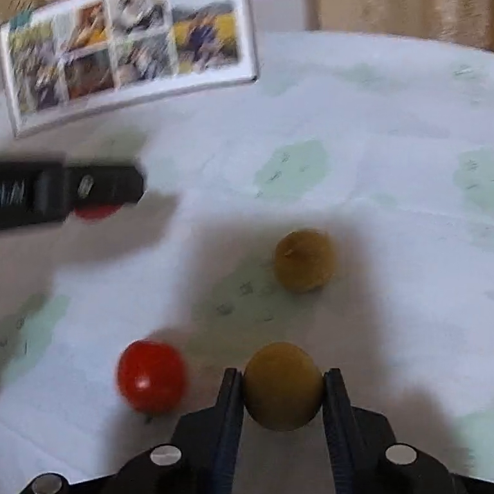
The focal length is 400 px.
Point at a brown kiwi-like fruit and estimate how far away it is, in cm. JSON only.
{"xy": [282, 376], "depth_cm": 11.1}
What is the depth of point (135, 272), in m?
0.193
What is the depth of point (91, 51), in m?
0.333
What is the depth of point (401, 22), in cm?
52.8
